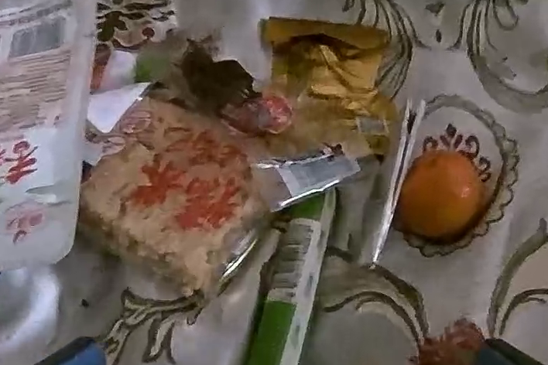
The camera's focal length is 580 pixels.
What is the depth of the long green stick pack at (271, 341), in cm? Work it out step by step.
Physical size ≈ 1.9 cm
Endpoints: (251, 336), (302, 350)
Size in pixels = sqrt((302 - 251)^2 + (350 - 336)^2) = 53 px
Depth = focal length * physical size / size in pixels = 580 * 1.9 / 53 = 20.8 cm
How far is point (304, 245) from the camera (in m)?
0.218
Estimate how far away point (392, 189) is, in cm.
21.4
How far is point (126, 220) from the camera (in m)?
0.219
